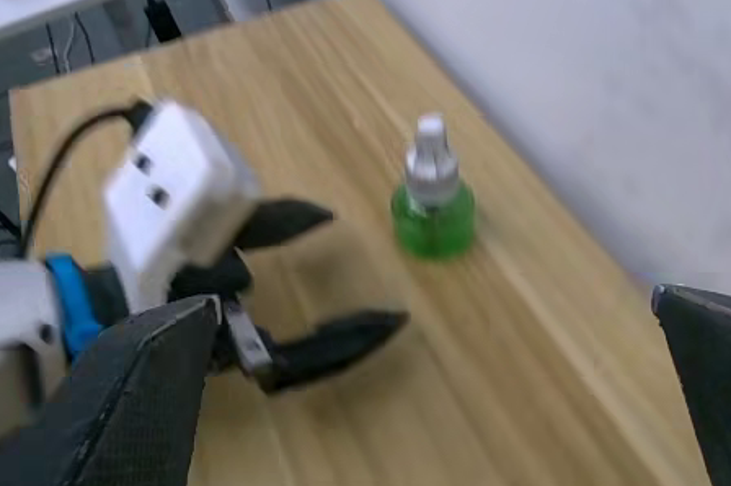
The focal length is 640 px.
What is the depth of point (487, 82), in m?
0.43
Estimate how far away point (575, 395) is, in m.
0.29
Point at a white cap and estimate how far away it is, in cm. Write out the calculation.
Location: (434, 181)
Endpoints: (432, 114), (432, 204)
Span in the image = 204 − 114 = 90 px
True span ≈ 4.4 cm
Depth = focal length × true span / span in the image = 640 × 4.4 / 90 = 31.3 cm
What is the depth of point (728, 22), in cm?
23.6
